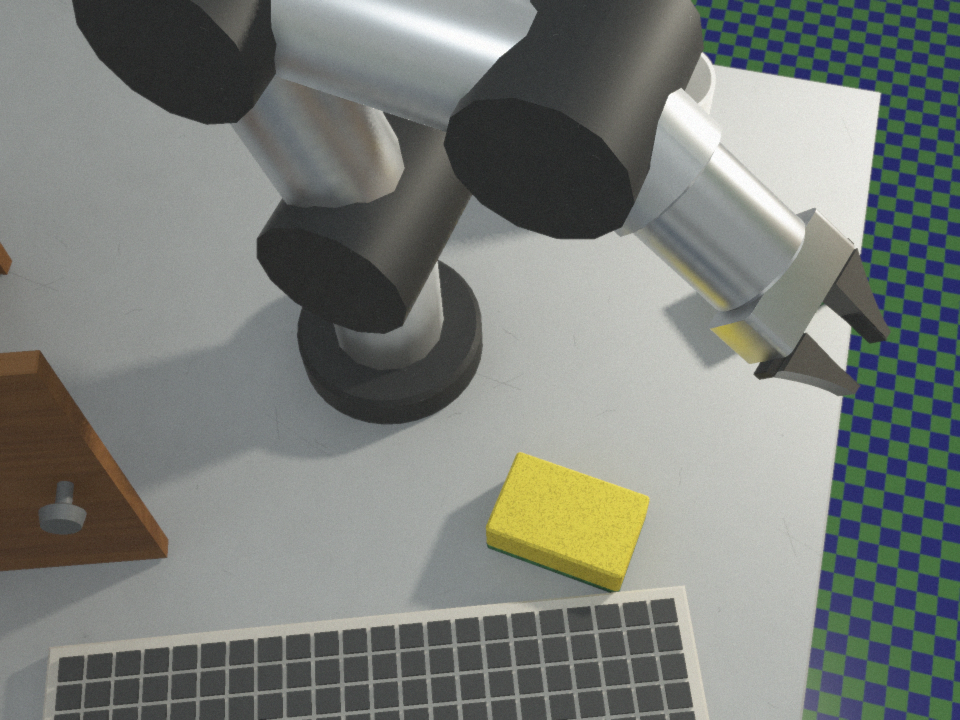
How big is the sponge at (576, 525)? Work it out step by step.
True size ≈ 10.0 cm
Opposite edges: (498, 498), (635, 546)
Apparent size = sqrt((635 - 498)^2 + (546 - 498)^2) = 145 px
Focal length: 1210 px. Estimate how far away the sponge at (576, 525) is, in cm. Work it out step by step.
Depth = focal length * true size / apparent size = 1210 * 10.0 / 145 = 83.4 cm
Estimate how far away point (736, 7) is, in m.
2.415
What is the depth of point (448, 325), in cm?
90.9
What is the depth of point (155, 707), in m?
0.790
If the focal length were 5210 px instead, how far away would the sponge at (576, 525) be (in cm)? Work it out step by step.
Depth = focal length * true size / apparent size = 5210 * 10.0 / 145 = 359.3 cm
